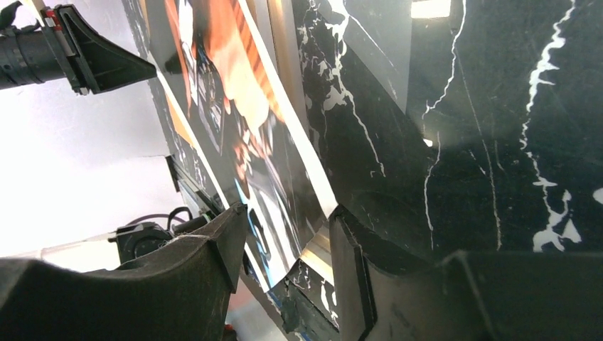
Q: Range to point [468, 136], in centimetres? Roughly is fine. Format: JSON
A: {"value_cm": 11}
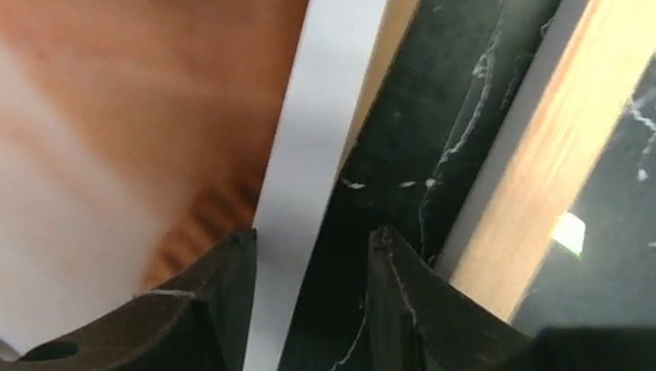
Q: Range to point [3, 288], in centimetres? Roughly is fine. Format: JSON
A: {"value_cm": 17}
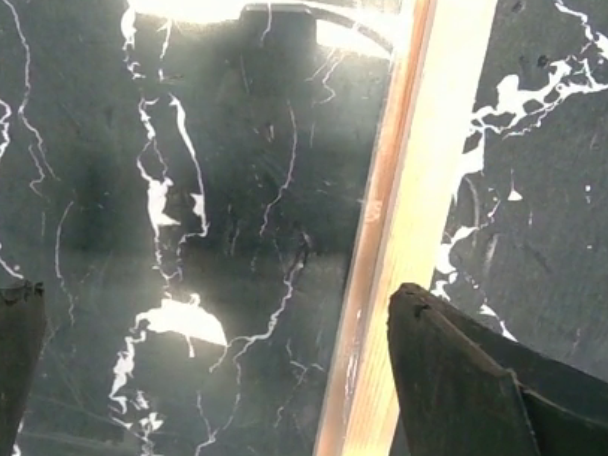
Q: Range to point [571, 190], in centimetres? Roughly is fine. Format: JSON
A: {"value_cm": 20}
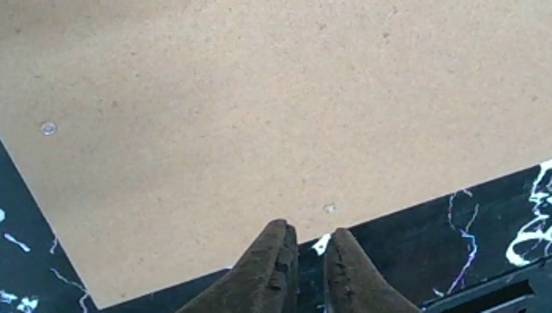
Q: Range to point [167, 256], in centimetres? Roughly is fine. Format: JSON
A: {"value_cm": 26}
